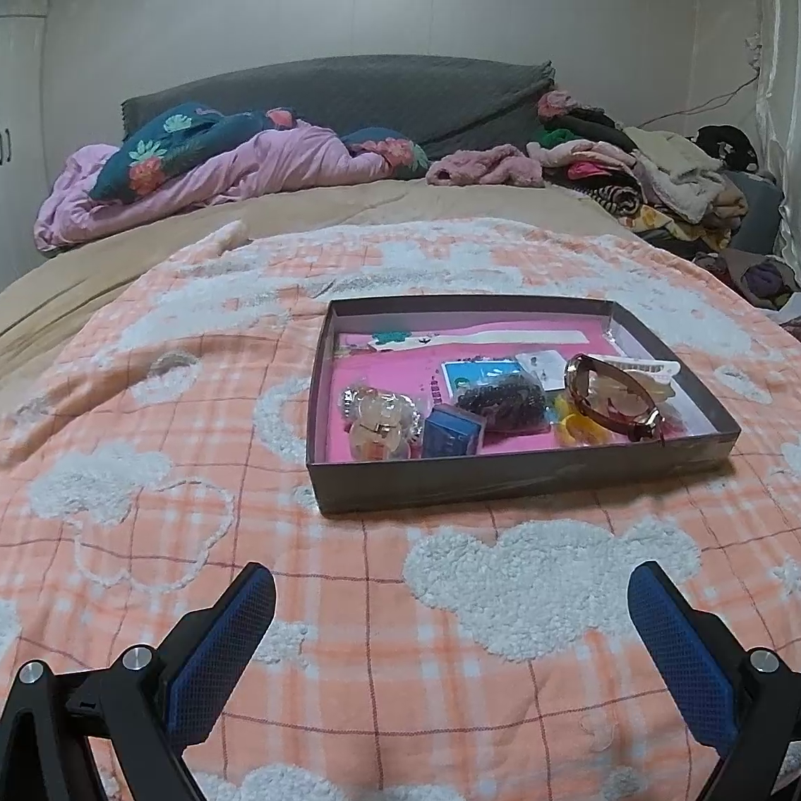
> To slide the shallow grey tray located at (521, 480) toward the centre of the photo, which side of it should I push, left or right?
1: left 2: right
2
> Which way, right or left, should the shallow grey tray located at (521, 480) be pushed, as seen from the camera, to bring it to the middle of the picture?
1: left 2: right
1
